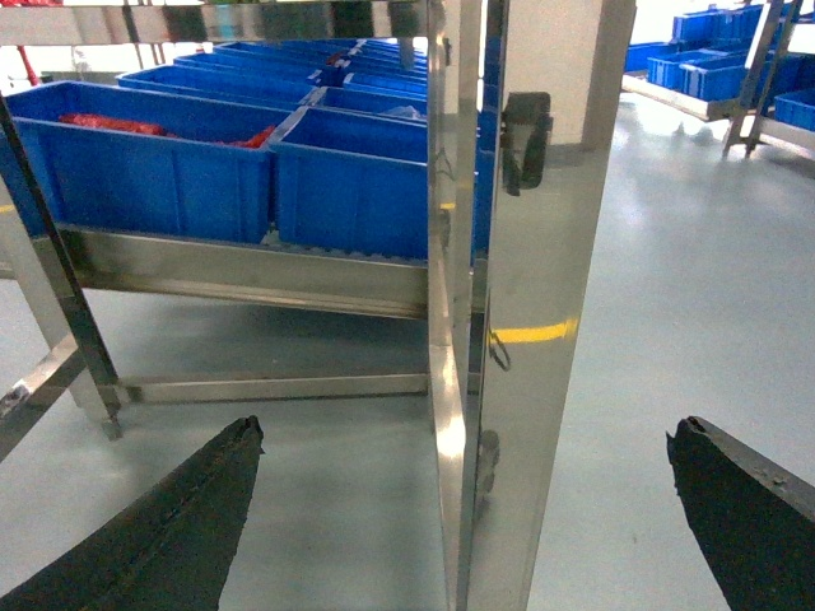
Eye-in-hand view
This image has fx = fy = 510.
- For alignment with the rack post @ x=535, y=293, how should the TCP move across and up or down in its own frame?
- 3.6 cm to the right, then 2.0 cm down.
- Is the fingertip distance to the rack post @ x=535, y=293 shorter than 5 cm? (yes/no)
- No.
